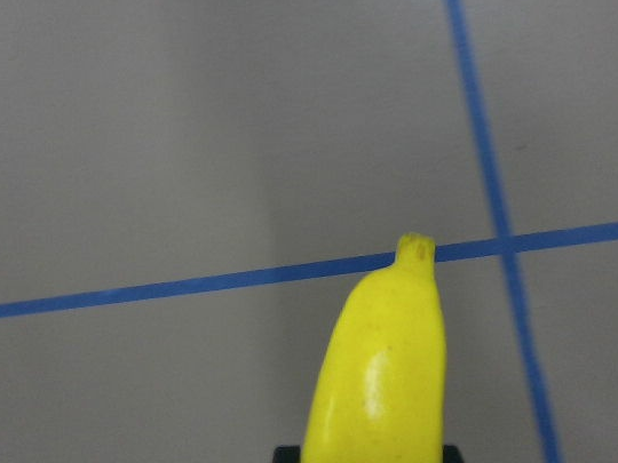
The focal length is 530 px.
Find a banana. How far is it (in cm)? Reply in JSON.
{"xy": [379, 393], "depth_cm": 14.1}
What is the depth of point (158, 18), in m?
0.378
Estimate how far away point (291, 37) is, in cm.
35.6
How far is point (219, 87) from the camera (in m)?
0.365
